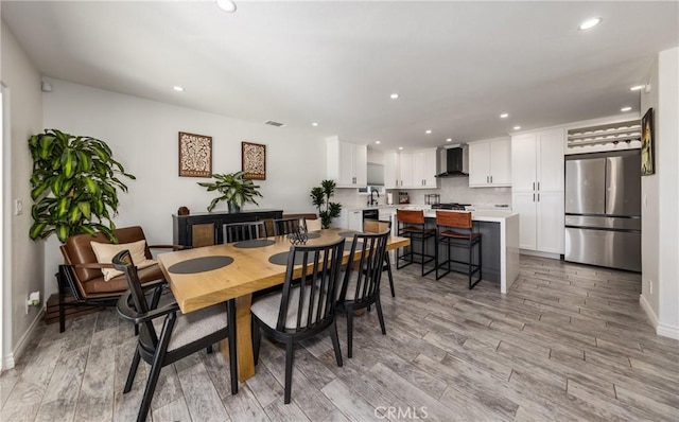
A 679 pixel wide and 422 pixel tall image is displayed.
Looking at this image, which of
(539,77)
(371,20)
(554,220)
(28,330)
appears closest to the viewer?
(371,20)

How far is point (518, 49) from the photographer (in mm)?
2150

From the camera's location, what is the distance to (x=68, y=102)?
284cm

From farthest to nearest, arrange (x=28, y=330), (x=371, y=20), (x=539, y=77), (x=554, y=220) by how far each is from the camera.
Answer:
(x=554, y=220), (x=539, y=77), (x=28, y=330), (x=371, y=20)

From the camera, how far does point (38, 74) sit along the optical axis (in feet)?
8.43

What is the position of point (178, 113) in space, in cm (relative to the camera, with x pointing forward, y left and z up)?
(357, 229, 138)

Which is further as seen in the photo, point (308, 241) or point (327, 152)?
point (327, 152)

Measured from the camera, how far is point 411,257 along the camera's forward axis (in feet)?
14.4

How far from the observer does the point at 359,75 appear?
8.60ft

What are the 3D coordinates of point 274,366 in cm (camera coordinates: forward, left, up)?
(180, 47, -112)

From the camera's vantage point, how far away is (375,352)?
6.39 feet

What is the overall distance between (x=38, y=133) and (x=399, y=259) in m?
4.81

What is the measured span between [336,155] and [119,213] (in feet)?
12.1

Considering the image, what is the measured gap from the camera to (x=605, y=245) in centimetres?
400

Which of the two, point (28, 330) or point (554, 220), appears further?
point (554, 220)

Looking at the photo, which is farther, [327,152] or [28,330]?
[327,152]

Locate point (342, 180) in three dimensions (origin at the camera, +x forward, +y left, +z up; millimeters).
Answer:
(5391, -57, 650)

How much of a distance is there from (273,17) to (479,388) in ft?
9.28

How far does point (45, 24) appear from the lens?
1.87 m

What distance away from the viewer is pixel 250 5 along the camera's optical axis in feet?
5.42

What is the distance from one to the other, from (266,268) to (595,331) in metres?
2.89

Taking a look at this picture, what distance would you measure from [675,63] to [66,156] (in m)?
5.39

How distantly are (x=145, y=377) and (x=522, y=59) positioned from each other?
3.96 metres
